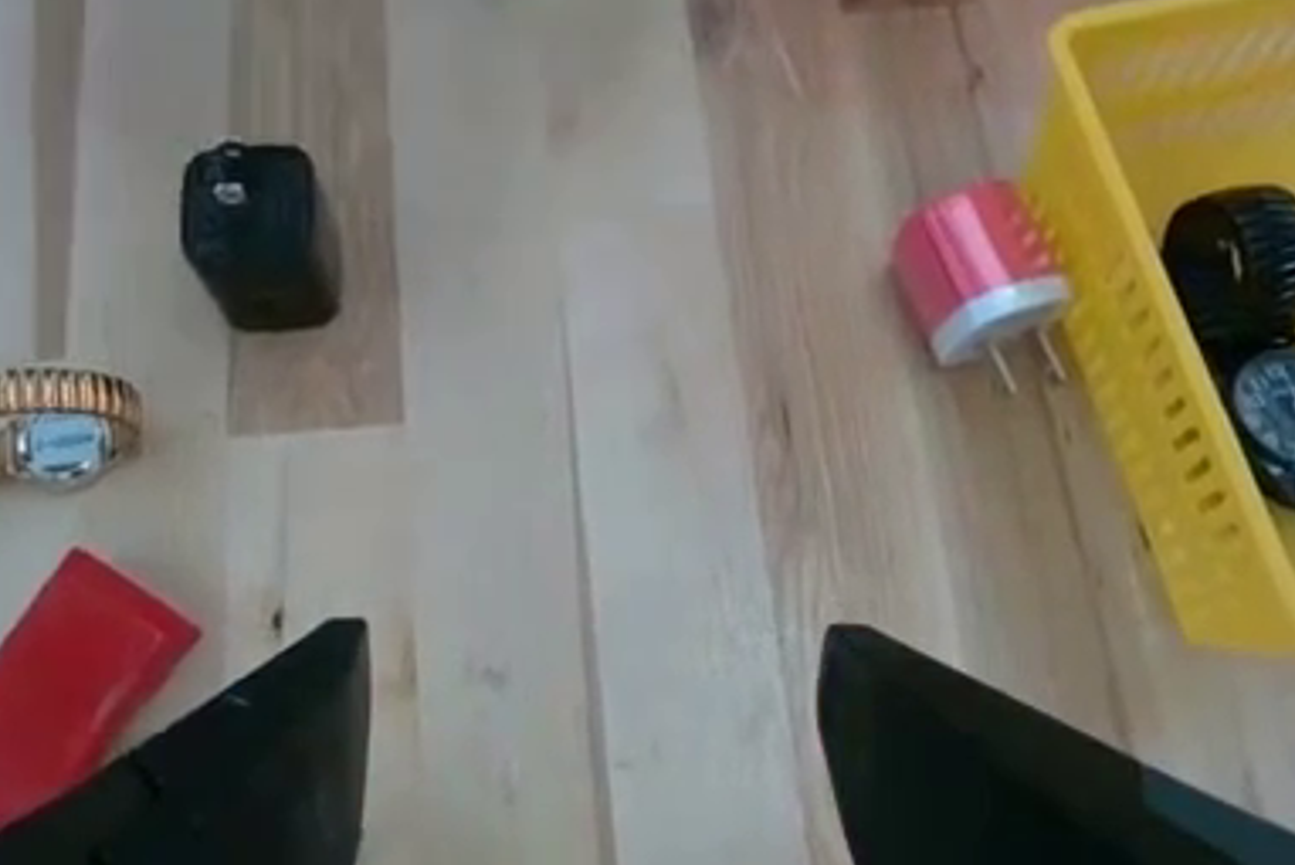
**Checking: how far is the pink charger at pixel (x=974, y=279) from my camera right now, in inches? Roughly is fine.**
10 in.

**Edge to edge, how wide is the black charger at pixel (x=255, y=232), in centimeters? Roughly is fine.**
4 cm.

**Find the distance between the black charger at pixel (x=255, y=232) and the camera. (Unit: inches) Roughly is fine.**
10 in.

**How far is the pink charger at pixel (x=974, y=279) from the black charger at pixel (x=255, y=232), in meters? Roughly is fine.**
0.17 m.

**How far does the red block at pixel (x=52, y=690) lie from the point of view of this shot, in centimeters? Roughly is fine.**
25 cm.

